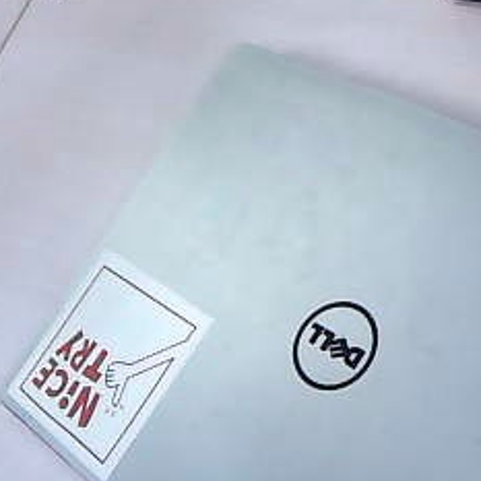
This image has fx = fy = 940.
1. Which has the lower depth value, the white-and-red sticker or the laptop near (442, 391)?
the laptop
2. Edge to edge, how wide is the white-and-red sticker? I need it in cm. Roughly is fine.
9 cm
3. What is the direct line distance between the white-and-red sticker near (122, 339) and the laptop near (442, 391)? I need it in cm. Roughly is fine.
17 cm
